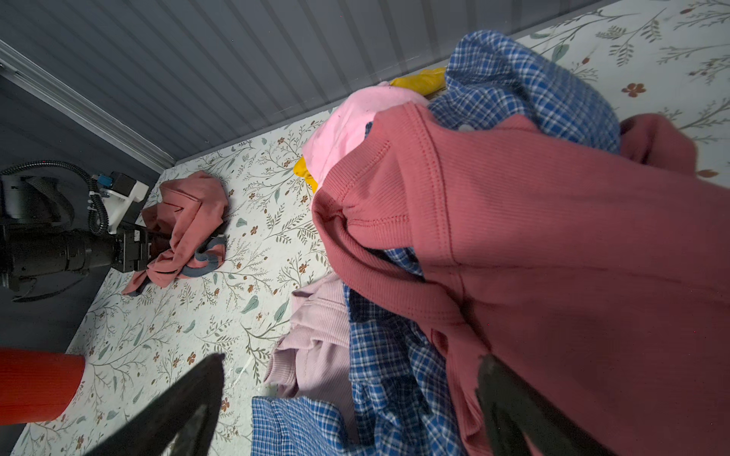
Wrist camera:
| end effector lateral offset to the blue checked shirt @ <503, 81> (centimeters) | right 10.1 |
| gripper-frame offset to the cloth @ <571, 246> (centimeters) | right 9.2, up 3.2, forward 2.8 |
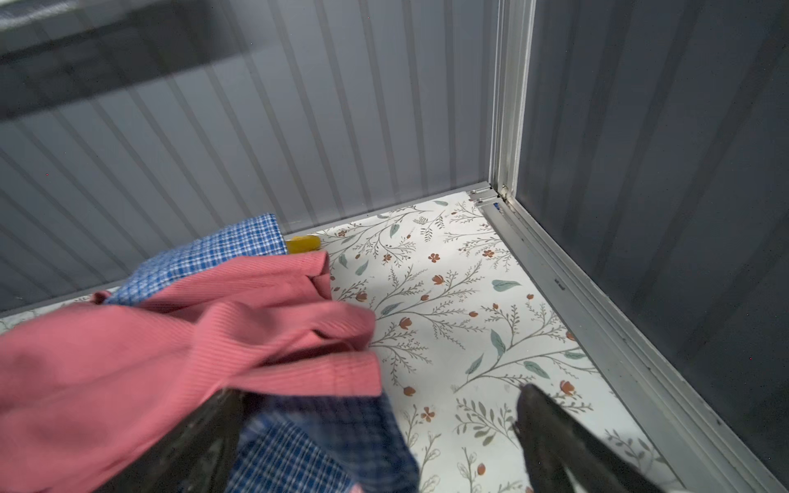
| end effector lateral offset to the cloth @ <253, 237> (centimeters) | left 10.5 |
